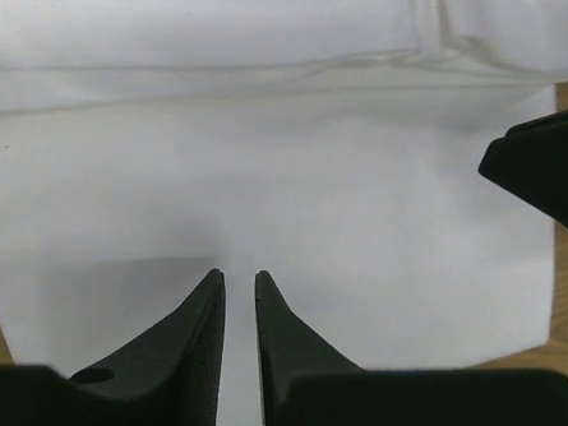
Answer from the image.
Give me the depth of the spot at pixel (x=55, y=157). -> 14.9 centimeters.
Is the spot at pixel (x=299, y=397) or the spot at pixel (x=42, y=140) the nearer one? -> The spot at pixel (x=299, y=397).
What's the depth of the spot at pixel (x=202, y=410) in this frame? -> 9.5 centimeters.
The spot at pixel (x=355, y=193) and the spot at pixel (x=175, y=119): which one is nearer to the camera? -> The spot at pixel (x=175, y=119).
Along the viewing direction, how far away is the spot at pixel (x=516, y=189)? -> 15.5 centimeters.
